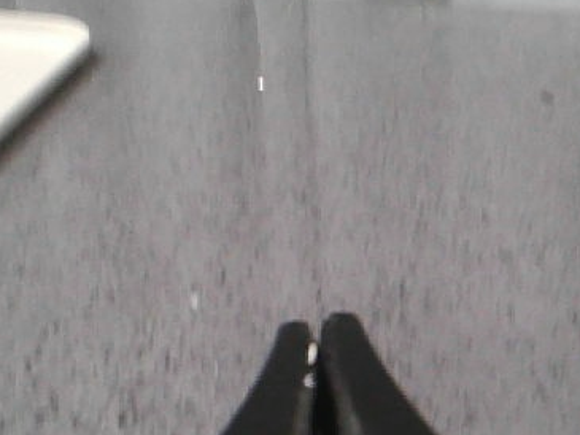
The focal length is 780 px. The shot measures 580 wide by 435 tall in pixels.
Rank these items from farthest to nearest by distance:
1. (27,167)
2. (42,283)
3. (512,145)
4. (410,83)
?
(410,83) > (512,145) > (27,167) > (42,283)

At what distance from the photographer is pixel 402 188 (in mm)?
335

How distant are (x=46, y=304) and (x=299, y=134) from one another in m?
0.161

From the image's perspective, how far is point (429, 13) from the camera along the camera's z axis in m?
0.570

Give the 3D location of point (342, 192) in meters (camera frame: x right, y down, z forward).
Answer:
(0.022, -0.010, 0.330)

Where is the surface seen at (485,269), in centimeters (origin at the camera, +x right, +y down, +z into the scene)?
(7.1, 1.9, 28.5)

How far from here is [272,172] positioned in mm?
343

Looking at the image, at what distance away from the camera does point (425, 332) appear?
25.3 centimetres

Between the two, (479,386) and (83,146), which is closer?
(479,386)

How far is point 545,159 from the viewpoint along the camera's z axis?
1.197ft

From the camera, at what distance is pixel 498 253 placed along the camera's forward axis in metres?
0.294

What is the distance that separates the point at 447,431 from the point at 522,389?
0.098 feet

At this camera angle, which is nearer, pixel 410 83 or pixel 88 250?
pixel 88 250

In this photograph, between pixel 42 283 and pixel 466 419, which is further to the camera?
pixel 42 283

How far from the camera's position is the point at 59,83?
1.364 feet

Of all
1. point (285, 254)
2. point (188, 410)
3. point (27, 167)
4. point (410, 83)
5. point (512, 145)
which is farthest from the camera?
point (410, 83)

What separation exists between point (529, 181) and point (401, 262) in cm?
9.4

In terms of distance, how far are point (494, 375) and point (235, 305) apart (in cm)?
8.5

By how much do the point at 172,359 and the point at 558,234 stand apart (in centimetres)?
16.1

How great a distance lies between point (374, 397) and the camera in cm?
8.9

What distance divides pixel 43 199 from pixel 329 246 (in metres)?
0.116

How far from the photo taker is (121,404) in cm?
22.2

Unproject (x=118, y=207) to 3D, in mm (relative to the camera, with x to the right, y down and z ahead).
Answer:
(-68, -4, 313)
